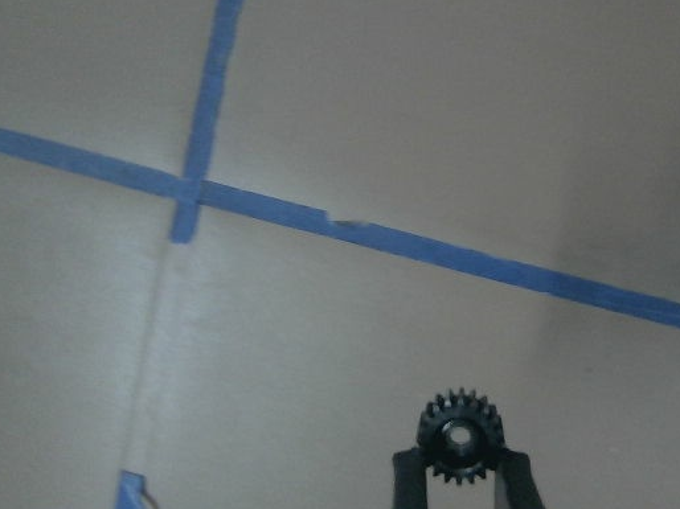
Width of the small black bearing gear please. Answer in centimeters. Around 2.1 centimetres.
What's the depth of the small black bearing gear in this frame in centimeters? Around 15.5 centimetres.
